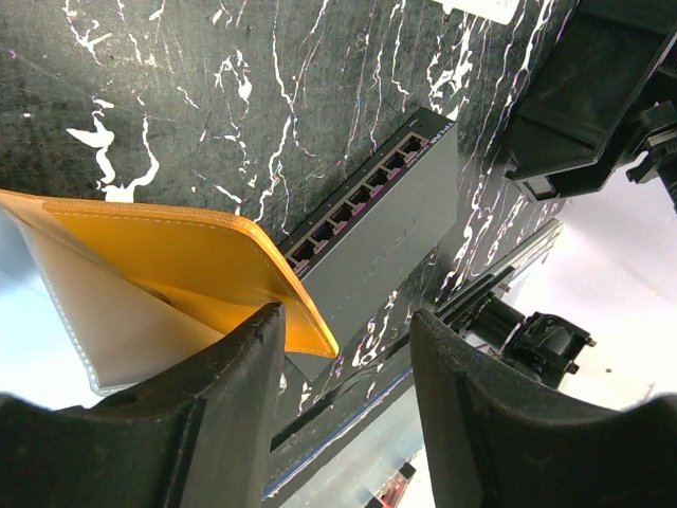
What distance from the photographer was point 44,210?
12.5cm

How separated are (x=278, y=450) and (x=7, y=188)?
0.328 meters

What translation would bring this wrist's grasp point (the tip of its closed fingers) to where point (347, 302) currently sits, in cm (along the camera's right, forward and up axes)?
(0.3, 12.7, -1.0)

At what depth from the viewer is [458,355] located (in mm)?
97

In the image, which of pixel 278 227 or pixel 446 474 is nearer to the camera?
pixel 446 474

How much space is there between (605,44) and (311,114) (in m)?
0.277

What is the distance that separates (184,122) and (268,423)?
107mm

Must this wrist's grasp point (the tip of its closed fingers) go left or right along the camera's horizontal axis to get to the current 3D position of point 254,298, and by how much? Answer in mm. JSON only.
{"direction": "left", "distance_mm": 28}

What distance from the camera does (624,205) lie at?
0.715 meters

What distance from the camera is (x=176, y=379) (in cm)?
8.5

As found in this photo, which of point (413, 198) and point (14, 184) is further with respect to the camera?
point (413, 198)

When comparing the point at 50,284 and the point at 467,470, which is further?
the point at 50,284

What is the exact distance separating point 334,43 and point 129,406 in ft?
0.565

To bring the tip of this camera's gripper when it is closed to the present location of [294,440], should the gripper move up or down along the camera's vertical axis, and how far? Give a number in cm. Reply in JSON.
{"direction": "down", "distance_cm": 14.9}

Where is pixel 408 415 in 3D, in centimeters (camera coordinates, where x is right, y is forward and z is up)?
(11.1, 71.3, -25.4)

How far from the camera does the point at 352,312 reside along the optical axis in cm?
29.0

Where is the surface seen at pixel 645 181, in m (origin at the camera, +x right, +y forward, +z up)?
(0.258, 0.373, 0.061)

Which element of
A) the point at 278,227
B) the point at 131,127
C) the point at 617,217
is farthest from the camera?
the point at 617,217

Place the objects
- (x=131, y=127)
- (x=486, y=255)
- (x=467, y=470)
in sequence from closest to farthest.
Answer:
(x=467, y=470), (x=131, y=127), (x=486, y=255)

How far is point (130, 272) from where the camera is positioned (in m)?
0.142

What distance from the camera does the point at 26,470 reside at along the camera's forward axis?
3.8 centimetres

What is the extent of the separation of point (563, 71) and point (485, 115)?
0.276 ft

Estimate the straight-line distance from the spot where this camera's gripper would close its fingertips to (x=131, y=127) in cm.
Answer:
9.2

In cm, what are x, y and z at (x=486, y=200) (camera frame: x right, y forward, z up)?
(14.5, 44.5, 5.2)

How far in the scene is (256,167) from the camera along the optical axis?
0.656ft

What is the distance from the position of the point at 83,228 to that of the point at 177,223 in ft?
0.104

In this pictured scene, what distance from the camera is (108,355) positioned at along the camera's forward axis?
12.4 cm
